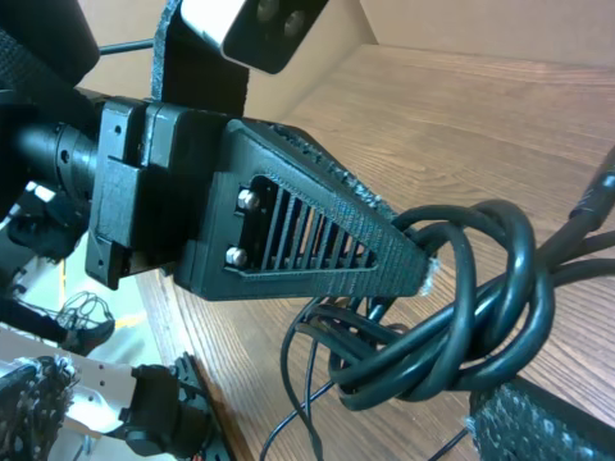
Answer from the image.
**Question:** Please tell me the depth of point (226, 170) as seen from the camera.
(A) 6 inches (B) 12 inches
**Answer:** A

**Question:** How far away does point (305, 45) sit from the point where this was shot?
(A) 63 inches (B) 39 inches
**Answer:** B

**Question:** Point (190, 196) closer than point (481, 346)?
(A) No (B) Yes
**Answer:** A

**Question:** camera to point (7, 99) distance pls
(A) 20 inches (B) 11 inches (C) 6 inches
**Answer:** C

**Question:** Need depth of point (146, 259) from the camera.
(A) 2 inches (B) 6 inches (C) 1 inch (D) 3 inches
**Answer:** B

